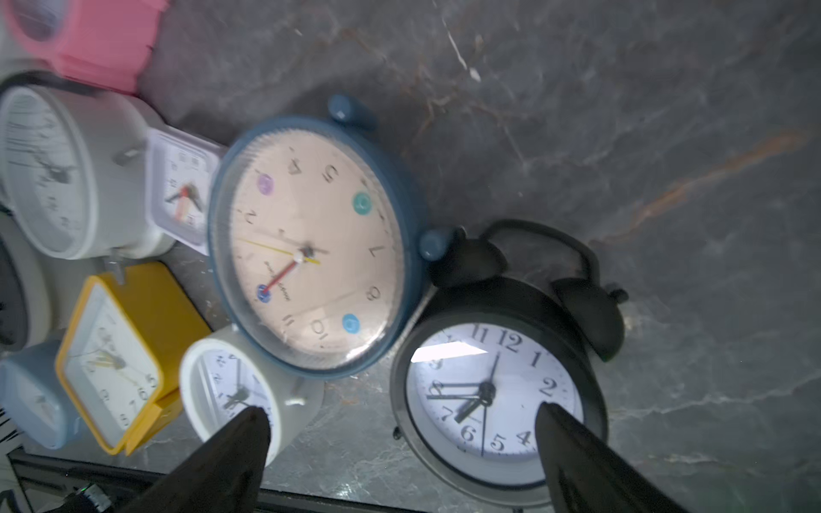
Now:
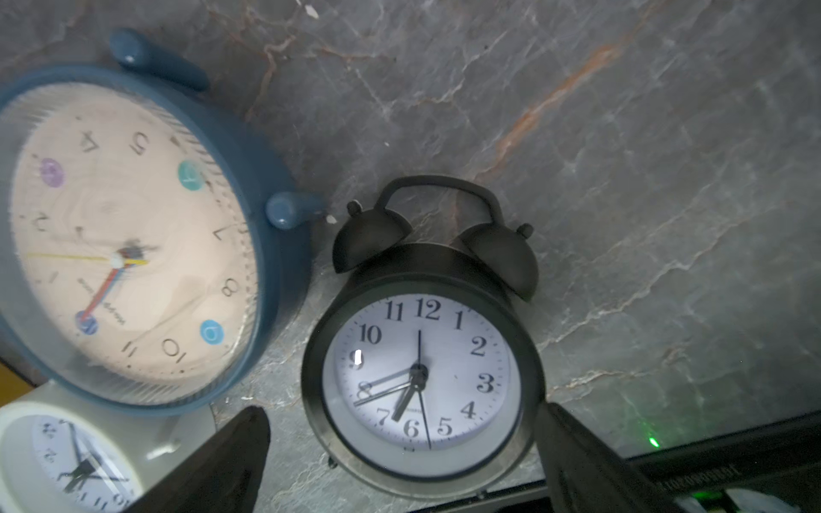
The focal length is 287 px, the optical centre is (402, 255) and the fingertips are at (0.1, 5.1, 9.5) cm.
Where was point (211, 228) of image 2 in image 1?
[369, 245]
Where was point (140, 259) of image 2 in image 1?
[313, 258]
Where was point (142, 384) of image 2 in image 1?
[291, 348]
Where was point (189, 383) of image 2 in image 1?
[325, 357]
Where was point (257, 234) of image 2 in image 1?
[409, 261]
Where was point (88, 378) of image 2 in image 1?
[259, 333]
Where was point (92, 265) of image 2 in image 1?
[277, 254]
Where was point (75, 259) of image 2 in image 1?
[268, 248]
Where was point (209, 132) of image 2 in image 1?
[388, 177]
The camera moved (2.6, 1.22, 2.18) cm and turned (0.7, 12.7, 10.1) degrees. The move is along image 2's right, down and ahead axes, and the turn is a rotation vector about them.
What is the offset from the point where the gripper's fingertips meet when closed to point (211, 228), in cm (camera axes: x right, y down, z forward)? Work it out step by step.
In image 1: (369, 245)
Lens distortion: small
Without the rotation = (369, 245) rotated by (-0.7, -12.7, -10.1) degrees = (301, 260)
Parallax in x = 301 - 211 = 90 px
Pixels from centre = 301 - 402 = -101 px
Depth = (focal length × move right - pixels from centre × move ahead) / parallax = (287 × 2.6 - (-101) × 2.18) / 90 = (746.2 - (-220.18)) / 90 = 966.38 / 90 = 10.7 cm
Right of the camera = (x - centre x) × depth / focal length = (211 - 402) × 10.7 / 287 = -7.1 cm
Down from the camera = (y - centre y) × depth / focal length = (228 - 255) × 10.7 / 287 = -1.0 cm
Offset = (right, down, depth) - fingertips = (-7.1, -1.0, 10.7) - (0.1, 5.1, 9.5) = (-7.2, -6.1, 1.2) cm
Is that point where the fingertips would close? no
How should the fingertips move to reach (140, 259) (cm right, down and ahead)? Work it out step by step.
In image 1: (313, 258)
Lens distortion: small
Without the rotation = (313, 258) rotated by (-0.7, -12.7, -10.1) degrees = (240, 285)
Parallax in x = 240 - 140 = 100 px
Pixels from centre = 240 - 402 = -162 px
Depth = (focal length × move right - pixels from centre × move ahead) / parallax = (287 × 2.6 - (-162) × 2.18) / 100 = (746.2 - (-353.16)) / 100 = 1099.36 / 100 = 11.0 cm
Right of the camera = (x - centre x) × depth / focal length = (140 - 402) × 11.0 / 287 = -10.0 cm
Down from the camera = (y - centre y) × depth / focal length = (259 - 255) × 11.0 / 287 = 0.2 cm
Offset = (right, down, depth) - fingertips = (-10.0, 0.2, 11.0) - (0.1, 5.1, 9.5) = (-10.1, -4.9, 1.5) cm
Is that point where the fingertips would close? no
